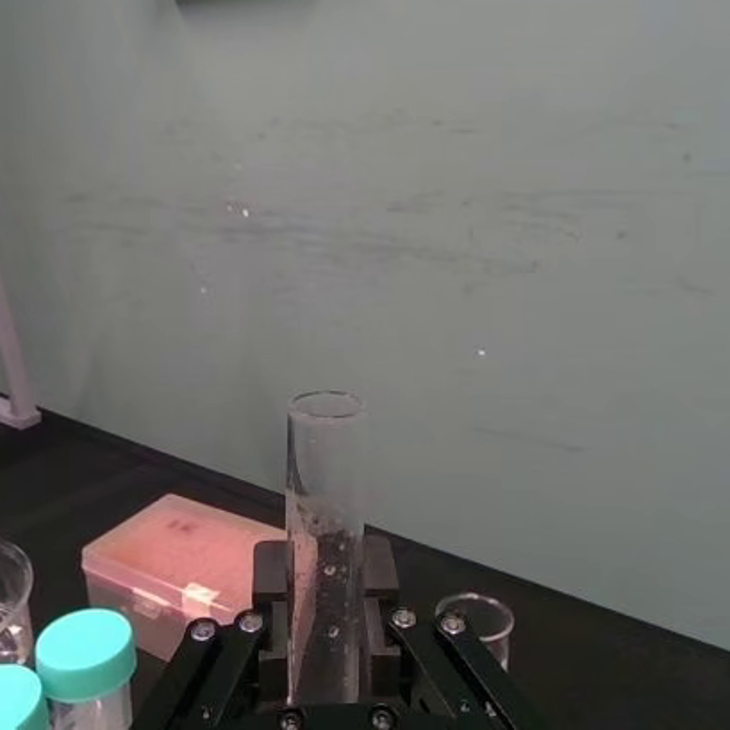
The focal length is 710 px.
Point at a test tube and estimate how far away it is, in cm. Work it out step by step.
Location: (84, 654)
Opposite edges: (38, 669), (132, 669)
Size in the image = 132 - 38 = 94 px
Actual size ≈ 3.2 cm
Distance from the camera = focal length * actual size / size in the image = 710 * 3.2 / 94 = 24.2 cm
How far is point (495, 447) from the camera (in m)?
0.775
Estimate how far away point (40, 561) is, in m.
0.506
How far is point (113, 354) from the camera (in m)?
1.147
